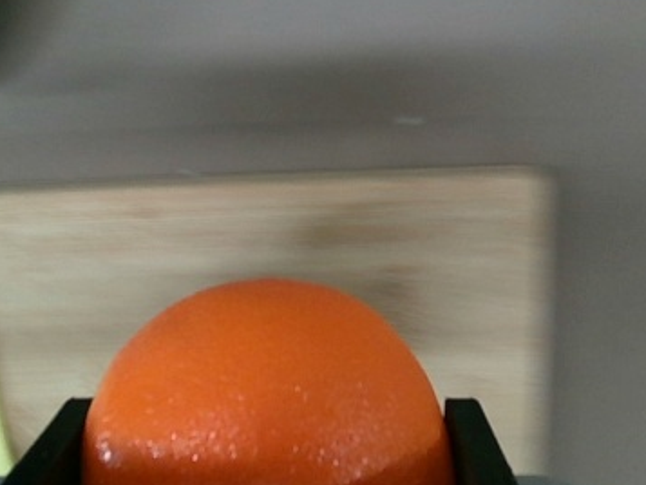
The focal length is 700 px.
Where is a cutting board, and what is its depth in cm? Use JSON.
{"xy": [446, 250], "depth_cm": 27.1}
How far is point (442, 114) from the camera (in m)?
0.271
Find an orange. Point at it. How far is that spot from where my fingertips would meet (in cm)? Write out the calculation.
Where the fingertips would meet: pixel (272, 423), depth ≈ 16.4 cm
Orange: pixel (268, 440), depth ≈ 11.9 cm
Forward = object depth - fingertip depth = 11.9 - 16.4 = -4.5 cm
Right of the fingertips ≈ 0.2 cm
Down from the fingertips ≈ -1.4 cm
Total distance = √(forward² + right² + down²) = √((-4.5)² + 0.2² + (-1.4)²) = 4.7 cm
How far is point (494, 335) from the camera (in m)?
0.280
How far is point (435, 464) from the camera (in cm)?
12.8
